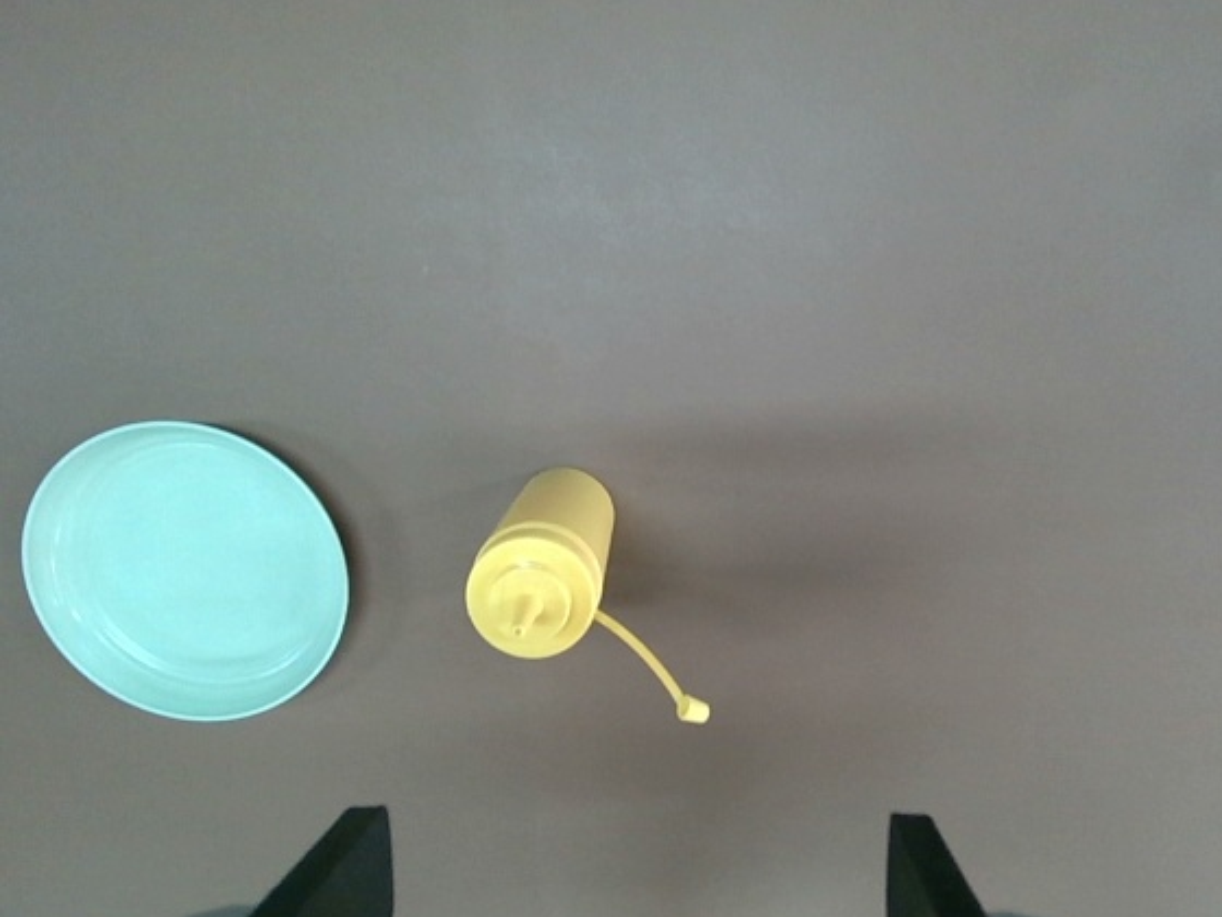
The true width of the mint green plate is 198 mm.
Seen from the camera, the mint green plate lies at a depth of 548 mm.
